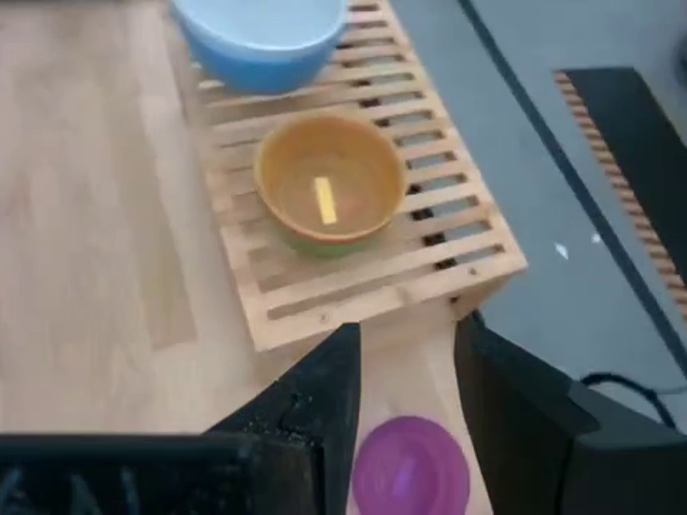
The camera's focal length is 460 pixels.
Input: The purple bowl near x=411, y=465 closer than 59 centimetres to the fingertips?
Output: yes
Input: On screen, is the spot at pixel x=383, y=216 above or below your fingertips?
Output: above
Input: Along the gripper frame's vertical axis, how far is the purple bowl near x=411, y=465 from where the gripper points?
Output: down: 31.7 centimetres
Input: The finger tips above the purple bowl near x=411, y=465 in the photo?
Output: yes
